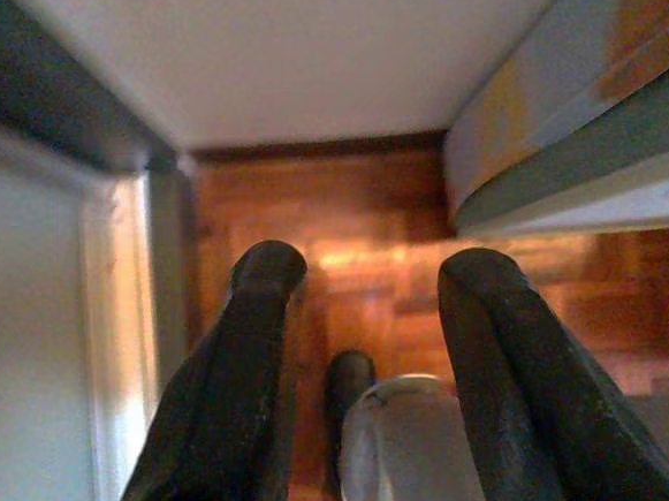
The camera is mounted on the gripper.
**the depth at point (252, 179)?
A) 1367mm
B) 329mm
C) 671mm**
C

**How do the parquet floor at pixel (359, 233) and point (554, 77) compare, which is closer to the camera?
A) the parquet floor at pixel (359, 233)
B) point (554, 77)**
B

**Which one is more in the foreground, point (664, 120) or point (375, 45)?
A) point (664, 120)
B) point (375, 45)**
A

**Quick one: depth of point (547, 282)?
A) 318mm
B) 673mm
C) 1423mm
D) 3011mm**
B

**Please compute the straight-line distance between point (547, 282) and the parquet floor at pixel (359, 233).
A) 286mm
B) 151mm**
A

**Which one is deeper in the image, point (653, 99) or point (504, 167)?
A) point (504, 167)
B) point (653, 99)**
A

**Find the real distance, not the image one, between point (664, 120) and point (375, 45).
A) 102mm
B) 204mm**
B

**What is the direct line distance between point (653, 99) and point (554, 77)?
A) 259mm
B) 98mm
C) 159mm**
B

